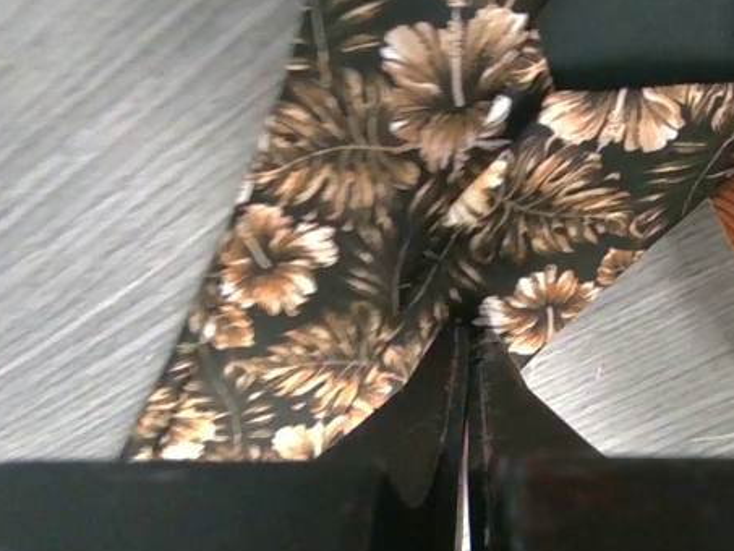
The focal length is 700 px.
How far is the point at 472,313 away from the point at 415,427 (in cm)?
5.2

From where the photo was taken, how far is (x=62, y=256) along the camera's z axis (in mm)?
155

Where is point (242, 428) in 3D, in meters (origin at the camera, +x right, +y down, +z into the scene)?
(-0.028, 0.036, 0.171)

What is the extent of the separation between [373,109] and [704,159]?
59 millimetres

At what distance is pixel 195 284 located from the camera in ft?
0.509

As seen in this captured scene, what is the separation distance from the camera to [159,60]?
127mm

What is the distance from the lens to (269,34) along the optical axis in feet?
0.399

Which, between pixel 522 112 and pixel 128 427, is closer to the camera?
pixel 522 112

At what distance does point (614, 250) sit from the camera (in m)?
0.130

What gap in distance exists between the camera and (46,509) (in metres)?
0.035

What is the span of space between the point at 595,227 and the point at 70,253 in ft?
0.348

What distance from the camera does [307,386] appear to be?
0.530ft

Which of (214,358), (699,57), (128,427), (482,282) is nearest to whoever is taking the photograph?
(699,57)

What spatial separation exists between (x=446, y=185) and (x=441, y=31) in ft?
0.090

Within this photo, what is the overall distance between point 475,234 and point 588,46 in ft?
0.129

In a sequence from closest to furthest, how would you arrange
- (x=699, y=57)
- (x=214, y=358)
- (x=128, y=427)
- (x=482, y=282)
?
(x=699, y=57) < (x=482, y=282) < (x=214, y=358) < (x=128, y=427)

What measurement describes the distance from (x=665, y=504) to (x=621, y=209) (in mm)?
100

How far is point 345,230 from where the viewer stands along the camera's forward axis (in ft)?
0.455

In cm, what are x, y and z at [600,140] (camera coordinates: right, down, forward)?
(4.0, -2.3, 11.6)

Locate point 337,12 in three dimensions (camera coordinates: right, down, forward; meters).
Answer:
(-0.004, -0.043, 0.116)

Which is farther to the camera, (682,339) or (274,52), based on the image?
(682,339)

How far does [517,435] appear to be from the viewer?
0.284 ft

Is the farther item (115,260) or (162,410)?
(162,410)
